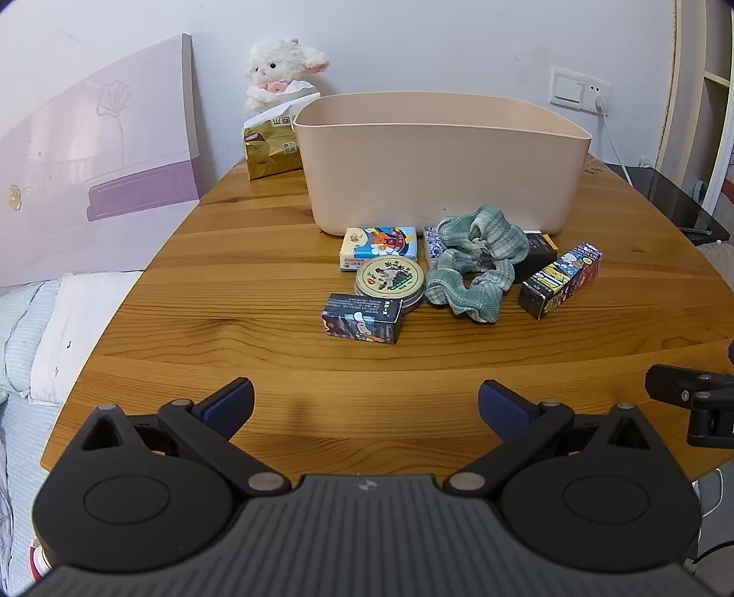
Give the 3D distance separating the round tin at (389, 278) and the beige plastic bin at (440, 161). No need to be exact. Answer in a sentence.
Measured point to point, the round tin at (389, 278) and the beige plastic bin at (440, 161) are 11 cm apart.

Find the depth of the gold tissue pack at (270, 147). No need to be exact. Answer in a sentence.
The picture puts the gold tissue pack at (270, 147) at a depth of 46 cm.

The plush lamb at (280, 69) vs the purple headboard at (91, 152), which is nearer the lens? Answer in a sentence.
In the depth comparison of the plush lamb at (280, 69) and the purple headboard at (91, 152), the closer one is the plush lamb.

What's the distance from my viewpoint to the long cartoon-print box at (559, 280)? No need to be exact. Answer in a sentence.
The estimated depth of the long cartoon-print box at (559, 280) from the camera is 24 cm.

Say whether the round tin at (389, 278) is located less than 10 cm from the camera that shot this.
Nope.

